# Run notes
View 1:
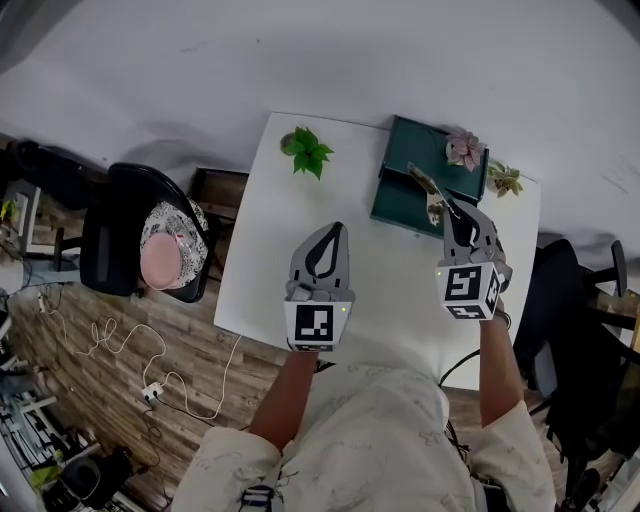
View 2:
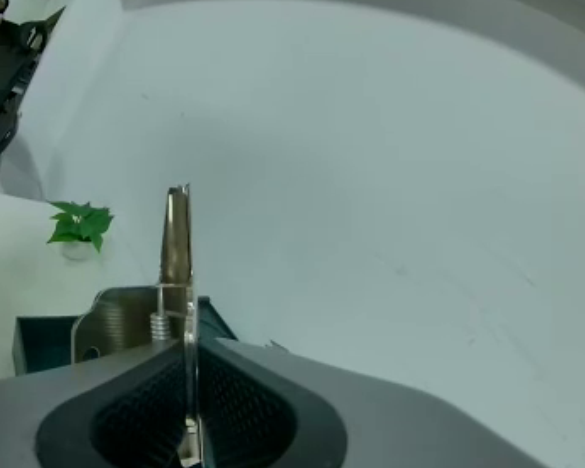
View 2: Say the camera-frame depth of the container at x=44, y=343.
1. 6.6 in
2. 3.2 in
1.
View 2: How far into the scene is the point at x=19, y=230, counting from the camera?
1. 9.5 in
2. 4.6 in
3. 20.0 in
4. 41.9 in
1.
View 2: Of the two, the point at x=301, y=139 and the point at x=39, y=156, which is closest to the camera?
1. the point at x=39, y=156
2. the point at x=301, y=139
2.
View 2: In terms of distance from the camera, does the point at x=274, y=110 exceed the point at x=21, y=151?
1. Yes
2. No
2.
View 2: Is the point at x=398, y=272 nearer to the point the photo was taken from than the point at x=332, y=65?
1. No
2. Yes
2.
